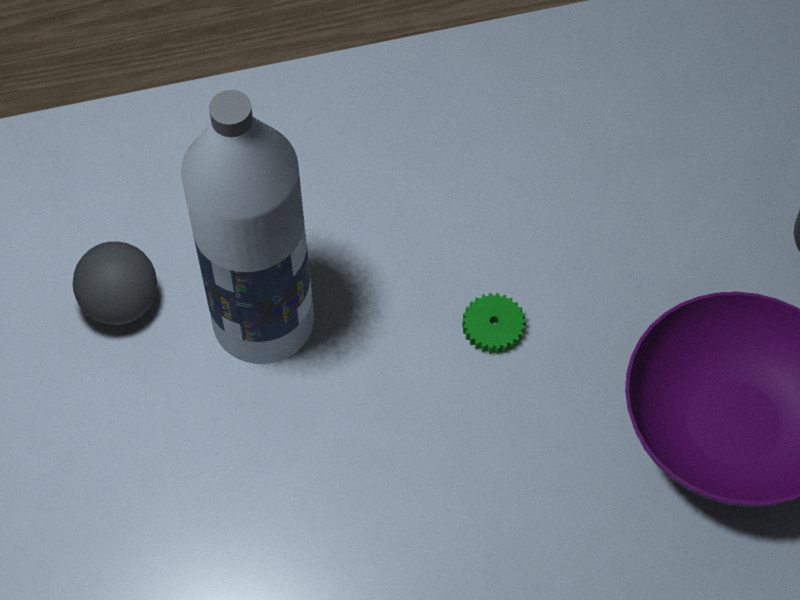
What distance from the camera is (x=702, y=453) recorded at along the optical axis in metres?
1.415

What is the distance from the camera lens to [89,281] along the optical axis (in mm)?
1430

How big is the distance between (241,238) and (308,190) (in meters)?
0.272

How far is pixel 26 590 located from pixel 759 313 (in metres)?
0.643

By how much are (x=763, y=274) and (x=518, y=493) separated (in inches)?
11.94

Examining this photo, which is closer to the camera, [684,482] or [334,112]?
[684,482]

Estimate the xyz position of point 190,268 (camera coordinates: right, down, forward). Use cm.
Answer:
(-18.5, -2.8, 151.0)

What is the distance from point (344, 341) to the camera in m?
1.473

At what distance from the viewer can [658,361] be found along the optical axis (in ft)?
4.707

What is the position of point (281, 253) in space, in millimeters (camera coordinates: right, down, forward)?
(-92, -36, 1324)

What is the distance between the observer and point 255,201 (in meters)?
1.256

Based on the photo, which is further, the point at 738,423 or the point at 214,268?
the point at 738,423

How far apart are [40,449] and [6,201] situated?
251 mm

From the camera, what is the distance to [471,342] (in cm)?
146.6

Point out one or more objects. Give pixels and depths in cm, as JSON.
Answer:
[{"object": "bowl", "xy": [722, 397], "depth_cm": 144.0}, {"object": "gear", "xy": [497, 332], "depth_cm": 146.4}]

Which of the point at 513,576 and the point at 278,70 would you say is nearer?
the point at 513,576

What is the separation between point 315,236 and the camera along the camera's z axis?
1526mm

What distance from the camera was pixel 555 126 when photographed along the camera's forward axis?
158.3 centimetres
